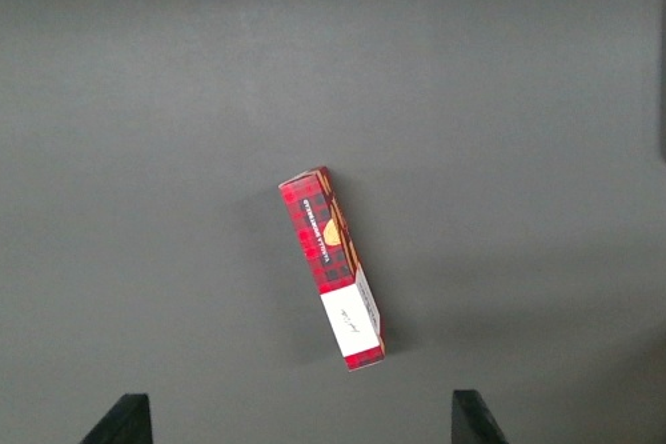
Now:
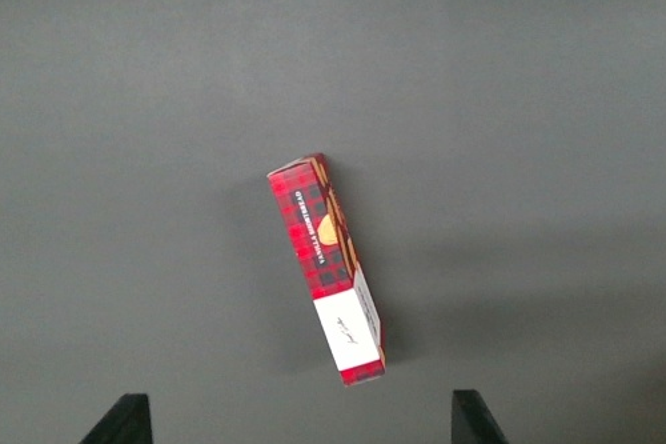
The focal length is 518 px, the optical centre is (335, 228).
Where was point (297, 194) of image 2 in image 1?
[305, 201]
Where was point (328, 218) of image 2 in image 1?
[332, 222]
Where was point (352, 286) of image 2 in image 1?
[354, 281]
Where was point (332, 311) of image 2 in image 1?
[336, 304]
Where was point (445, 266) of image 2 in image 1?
[437, 264]
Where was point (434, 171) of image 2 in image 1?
[425, 180]
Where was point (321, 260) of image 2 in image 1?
[326, 259]
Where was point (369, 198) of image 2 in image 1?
[368, 204]
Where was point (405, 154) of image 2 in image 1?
[399, 165]
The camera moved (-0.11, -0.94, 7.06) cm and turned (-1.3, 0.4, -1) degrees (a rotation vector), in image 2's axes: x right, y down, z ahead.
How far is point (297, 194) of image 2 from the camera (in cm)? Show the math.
In image 1: (305, 201)
Lens distortion: small
Without the rotation = (305, 201) rotated by (1.3, -0.4, 1) degrees = (302, 189)
Shift in x = 302 - 297 = 5 px, too small to triangulate
Depth by eye ~ 45.9 cm
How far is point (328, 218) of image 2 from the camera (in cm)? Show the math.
In image 1: (332, 222)
Lens distortion: small
Without the rotation = (332, 222) rotated by (1.3, -0.4, 1) degrees = (329, 210)
Shift in y = 210 - 218 = -8 px, too small to triangulate
Depth by eye ~ 46.2 cm
